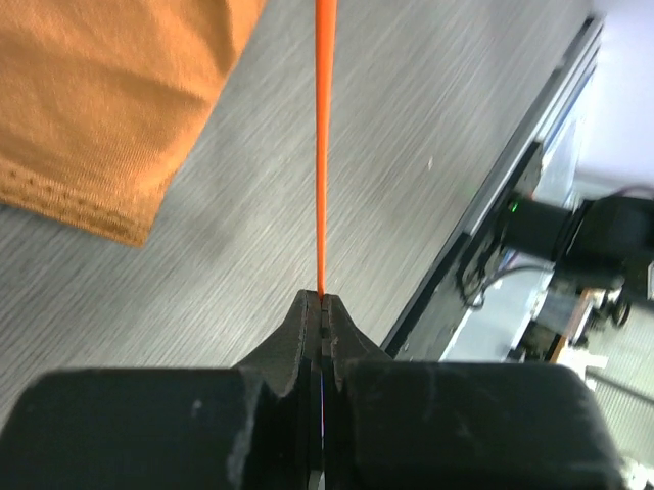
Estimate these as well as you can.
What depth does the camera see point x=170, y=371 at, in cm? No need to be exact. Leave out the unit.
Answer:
3
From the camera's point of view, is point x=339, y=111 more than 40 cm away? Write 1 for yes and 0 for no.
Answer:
0
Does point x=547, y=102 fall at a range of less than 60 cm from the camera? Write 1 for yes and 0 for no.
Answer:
1
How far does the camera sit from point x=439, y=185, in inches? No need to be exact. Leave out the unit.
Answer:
12
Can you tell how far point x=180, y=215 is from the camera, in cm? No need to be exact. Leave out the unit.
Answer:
15
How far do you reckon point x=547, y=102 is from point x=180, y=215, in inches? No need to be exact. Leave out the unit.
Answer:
18
